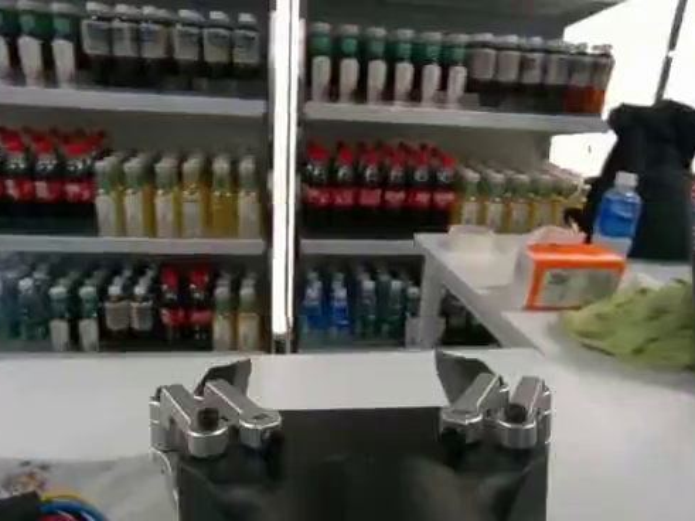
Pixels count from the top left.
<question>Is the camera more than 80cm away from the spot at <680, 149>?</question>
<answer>yep</answer>
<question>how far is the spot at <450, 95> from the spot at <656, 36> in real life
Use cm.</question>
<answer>Roughly 101.8cm in a straight line.</answer>
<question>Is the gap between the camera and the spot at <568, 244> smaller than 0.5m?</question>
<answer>nope</answer>
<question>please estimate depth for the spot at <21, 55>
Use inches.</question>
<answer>Approximately 43.0in.</answer>
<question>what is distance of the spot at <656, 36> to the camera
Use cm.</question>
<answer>Roughly 172.2cm.</answer>
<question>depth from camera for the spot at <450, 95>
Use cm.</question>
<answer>Depth: 127.5cm.</answer>
